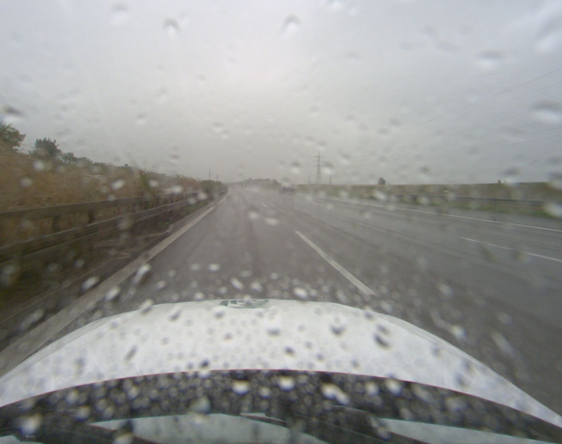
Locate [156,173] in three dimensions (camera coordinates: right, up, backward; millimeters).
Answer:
(-5128, 1938, -11822)

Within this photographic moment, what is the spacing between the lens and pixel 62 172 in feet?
17.4

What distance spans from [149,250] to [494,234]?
382 inches

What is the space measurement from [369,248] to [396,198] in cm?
2416

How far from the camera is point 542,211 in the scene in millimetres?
16255

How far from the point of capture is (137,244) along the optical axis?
918 cm

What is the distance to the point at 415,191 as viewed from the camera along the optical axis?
2760cm

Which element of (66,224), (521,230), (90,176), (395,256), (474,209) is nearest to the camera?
(66,224)

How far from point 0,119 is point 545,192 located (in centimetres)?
7685

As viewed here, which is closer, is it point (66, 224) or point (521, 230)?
point (66, 224)

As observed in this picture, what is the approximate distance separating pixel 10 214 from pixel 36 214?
0.31 meters

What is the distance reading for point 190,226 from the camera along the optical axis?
11.3 meters

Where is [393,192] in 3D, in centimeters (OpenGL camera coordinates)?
(1046, 297, -3066)

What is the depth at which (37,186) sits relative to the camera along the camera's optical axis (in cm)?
472

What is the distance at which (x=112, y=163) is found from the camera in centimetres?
930

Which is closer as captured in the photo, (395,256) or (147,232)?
(395,256)

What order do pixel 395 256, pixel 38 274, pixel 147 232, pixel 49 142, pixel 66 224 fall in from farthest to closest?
pixel 49 142
pixel 147 232
pixel 395 256
pixel 66 224
pixel 38 274

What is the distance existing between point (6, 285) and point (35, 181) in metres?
2.01

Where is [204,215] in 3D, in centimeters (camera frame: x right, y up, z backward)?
(-408, 36, -1574)

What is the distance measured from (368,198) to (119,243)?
30.3 m

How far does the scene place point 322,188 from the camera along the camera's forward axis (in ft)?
178

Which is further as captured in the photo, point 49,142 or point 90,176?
point 49,142

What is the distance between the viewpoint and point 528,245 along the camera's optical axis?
826cm
